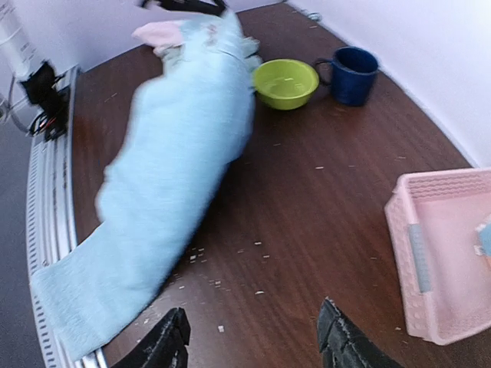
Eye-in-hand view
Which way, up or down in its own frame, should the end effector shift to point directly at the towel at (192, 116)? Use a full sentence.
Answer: For pointing at the towel at (192, 116), the required vertical shift in gripper coordinates is up.
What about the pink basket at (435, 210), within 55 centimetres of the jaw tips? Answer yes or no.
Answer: yes
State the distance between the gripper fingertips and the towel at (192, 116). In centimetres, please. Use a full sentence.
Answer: The distance separating the towel at (192, 116) from the fingertips is 24.7 centimetres.
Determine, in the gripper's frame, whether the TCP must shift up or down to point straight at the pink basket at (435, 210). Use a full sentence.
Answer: In the end effector's frame, the vertical direction toward the pink basket at (435, 210) is down.
